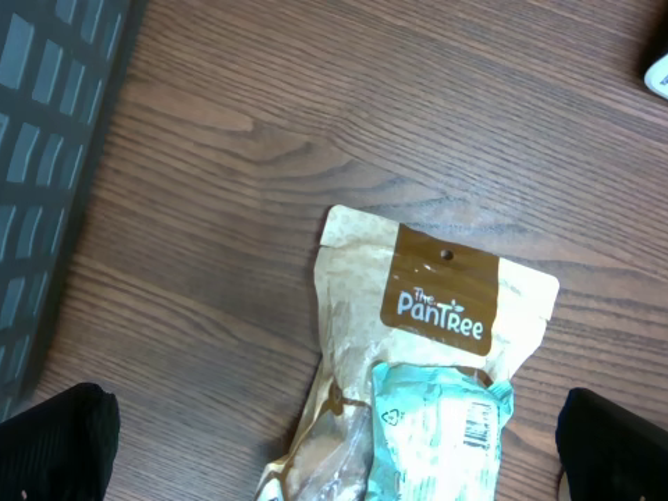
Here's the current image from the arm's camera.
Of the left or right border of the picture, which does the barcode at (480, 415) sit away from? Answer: left
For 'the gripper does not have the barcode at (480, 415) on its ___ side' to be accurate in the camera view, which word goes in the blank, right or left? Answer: left
